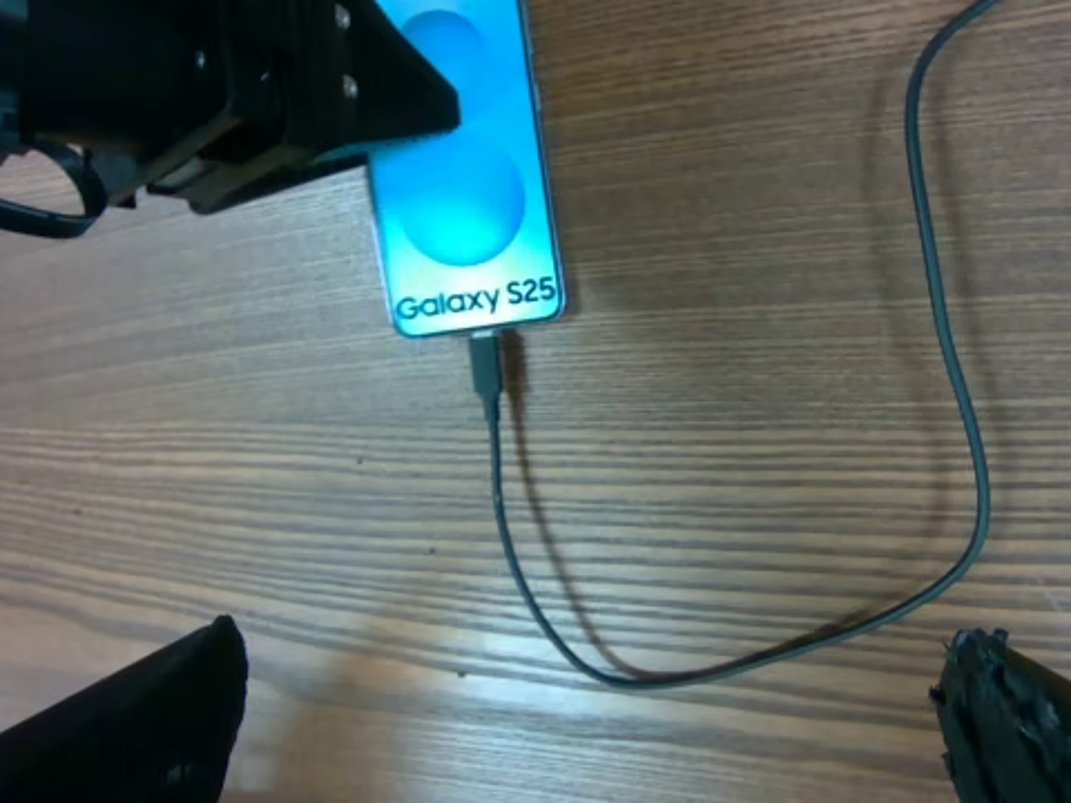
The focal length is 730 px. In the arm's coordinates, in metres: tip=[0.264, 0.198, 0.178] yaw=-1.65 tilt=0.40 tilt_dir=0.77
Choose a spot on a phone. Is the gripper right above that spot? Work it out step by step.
Phone: at (474, 277)
Where the gripper would land: (749, 410)
Gap right in the image: about -0.109 m
Gap up in the image: about 0.050 m
Image right, in the arm's axes = (cos(yaw), sin(yaw)) = (cos(-1.65), sin(-1.65)) = (-0.079, -0.997)
Image up, in the arm's axes = (-sin(yaw), cos(yaw)) = (0.997, -0.079)
Move = gap right * image right + gap up * image up = -0.109 * (-0.079, -0.997) + 0.050 * (0.997, -0.079) = (0.058, 0.105) m
Target = tip + move = (0.264, 0.198) + (0.058, 0.105) = (0.322, 0.303) m
Distance to move = sqrt(0.058^2 + 0.105^2) = 0.120 m
Lined up (within 0.02 m)? 0.120 >= 0.02, so no
